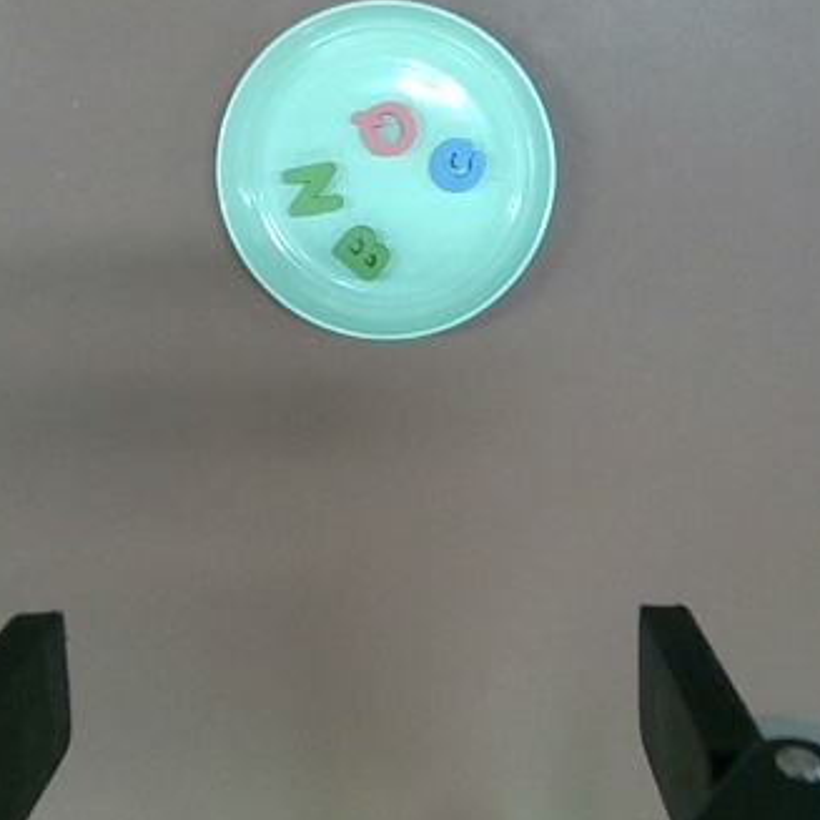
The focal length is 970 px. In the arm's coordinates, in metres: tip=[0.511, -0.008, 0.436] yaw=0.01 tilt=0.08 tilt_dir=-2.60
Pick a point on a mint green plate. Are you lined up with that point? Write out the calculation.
Mint green plate: at (387, 154)
Spot straight below the gripper: (440, 259)
Offset right in the picture ≈ -0.030 m
Offset up in the picture ≈ 0.064 m
Picture right, in the arm's axes = (cos(yaw), sin(yaw)) = (cos(0.01), sin(0.01)) = (1.000, 0.010)
Picture up, in the arm's axes = (-sin(yaw), cos(yaw)) = (-0.010, 1.000)
Move = offset right × picture right + offset up × picture up = -0.030 × (1.000, 0.010) + 0.064 × (-0.010, 1.000) = (-0.031, 0.064) m
New position = tip + move = (0.511, -0.008) + (-0.031, 0.064) = (0.480, 0.056) m
Length of the move = √((-0.031)² + 0.064²) = 0.071 m
Lined up (within 0.02 m)? 0.071 ≥ 0.02, so no
